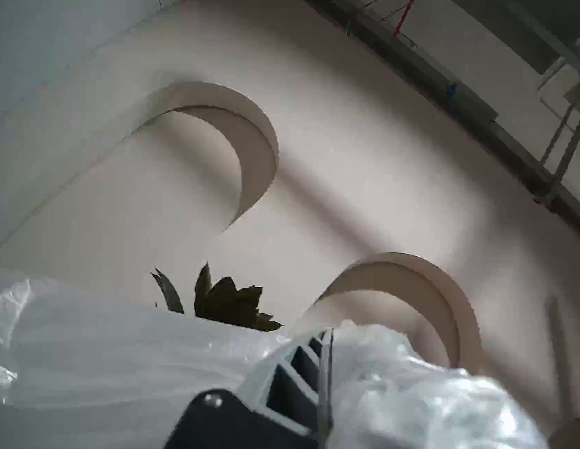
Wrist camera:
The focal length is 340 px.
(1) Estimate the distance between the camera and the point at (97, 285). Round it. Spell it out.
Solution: one hundred fifty centimetres
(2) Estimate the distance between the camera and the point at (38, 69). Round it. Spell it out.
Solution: one hundred fifty-two centimetres
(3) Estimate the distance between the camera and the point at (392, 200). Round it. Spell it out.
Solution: one hundred sixty-two centimetres
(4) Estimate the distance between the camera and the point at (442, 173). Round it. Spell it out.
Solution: one hundred seventy-two centimetres
